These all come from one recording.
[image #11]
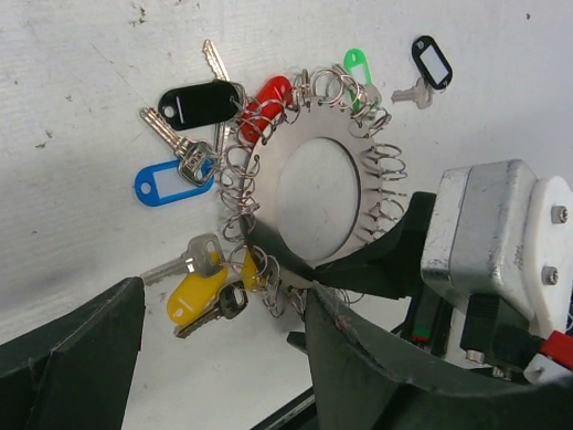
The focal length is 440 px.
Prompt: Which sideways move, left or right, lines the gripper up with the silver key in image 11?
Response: left

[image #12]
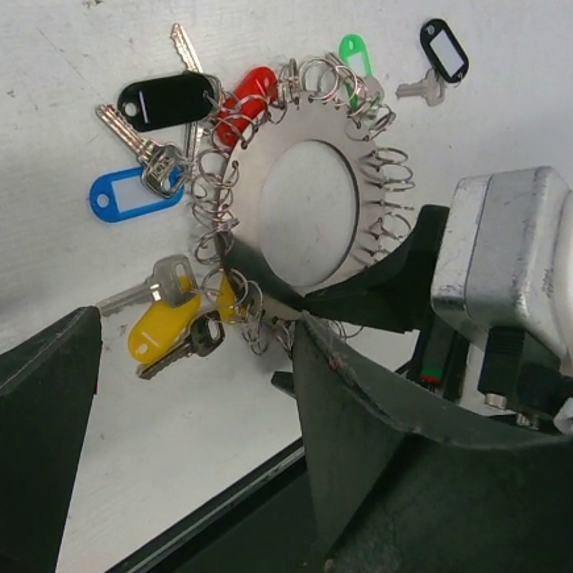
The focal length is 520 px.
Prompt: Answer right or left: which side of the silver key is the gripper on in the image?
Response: right

